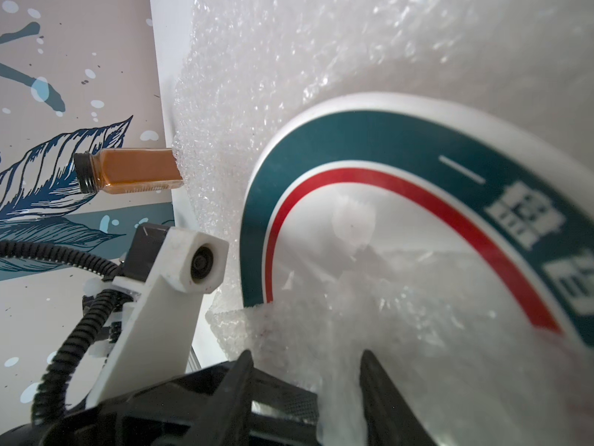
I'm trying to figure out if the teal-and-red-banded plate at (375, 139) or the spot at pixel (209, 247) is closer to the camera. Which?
The teal-and-red-banded plate at (375, 139).
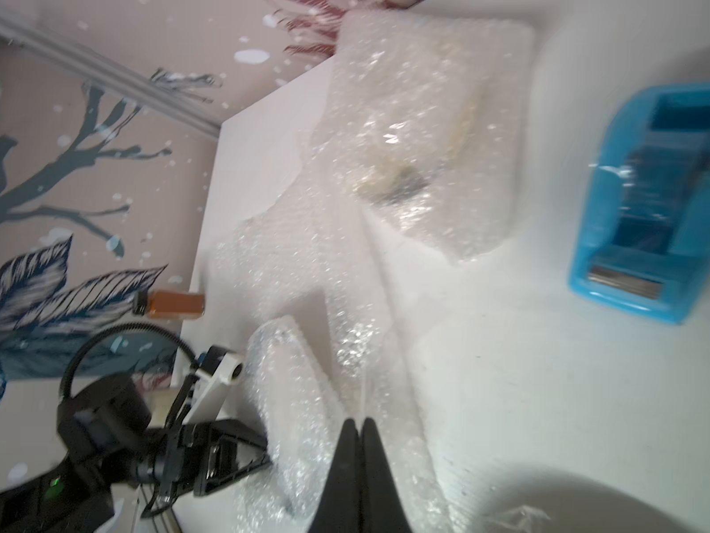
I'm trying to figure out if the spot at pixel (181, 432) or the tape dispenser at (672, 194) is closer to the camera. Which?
The tape dispenser at (672, 194).
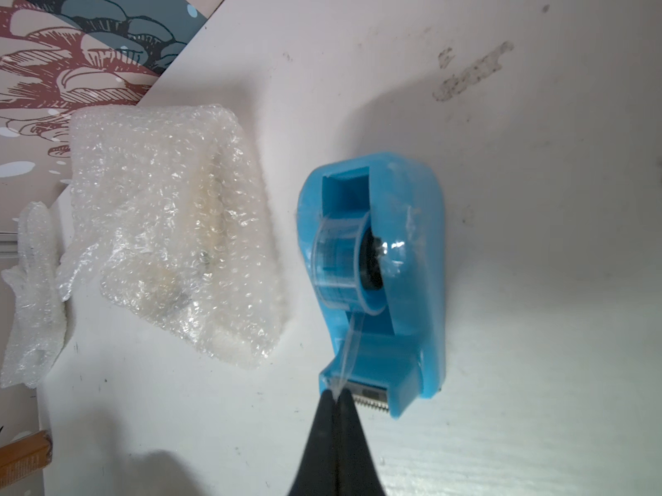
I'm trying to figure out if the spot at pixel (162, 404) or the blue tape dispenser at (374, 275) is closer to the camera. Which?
The blue tape dispenser at (374, 275).
